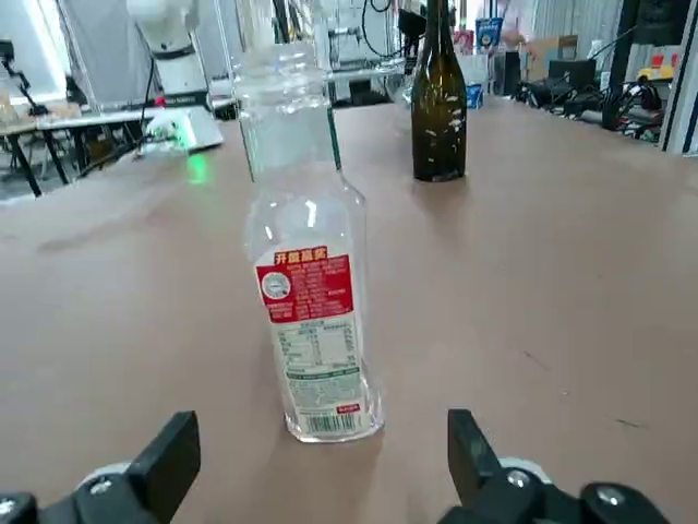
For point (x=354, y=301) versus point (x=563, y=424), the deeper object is point (x=563, y=424).
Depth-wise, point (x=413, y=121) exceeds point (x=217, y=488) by 18 inches.
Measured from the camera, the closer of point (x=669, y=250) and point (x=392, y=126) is point (x=669, y=250).
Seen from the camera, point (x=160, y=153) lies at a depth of 43 inches.
